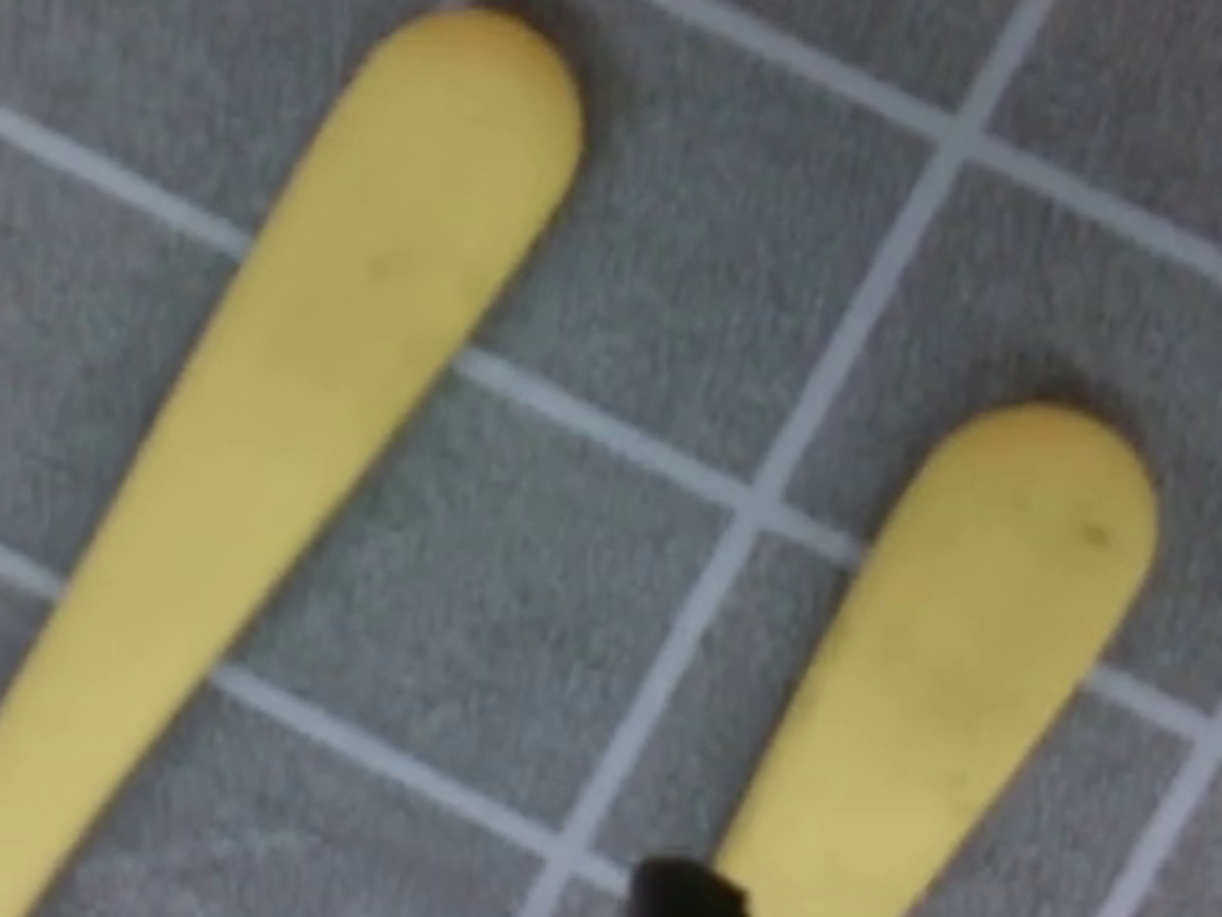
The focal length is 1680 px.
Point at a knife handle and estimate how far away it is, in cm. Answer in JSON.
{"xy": [957, 663], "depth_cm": 14.9}
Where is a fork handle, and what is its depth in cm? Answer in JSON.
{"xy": [317, 381], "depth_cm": 15.1}
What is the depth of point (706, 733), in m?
0.160
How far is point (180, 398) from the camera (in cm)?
15.3
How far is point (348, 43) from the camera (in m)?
0.157
